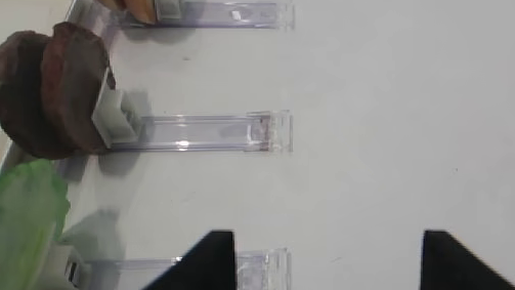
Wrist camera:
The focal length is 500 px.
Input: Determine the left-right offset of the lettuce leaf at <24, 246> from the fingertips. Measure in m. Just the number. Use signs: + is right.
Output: -0.163
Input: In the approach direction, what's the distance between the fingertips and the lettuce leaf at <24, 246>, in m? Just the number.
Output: 0.131
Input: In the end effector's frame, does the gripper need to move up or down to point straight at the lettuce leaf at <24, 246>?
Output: down
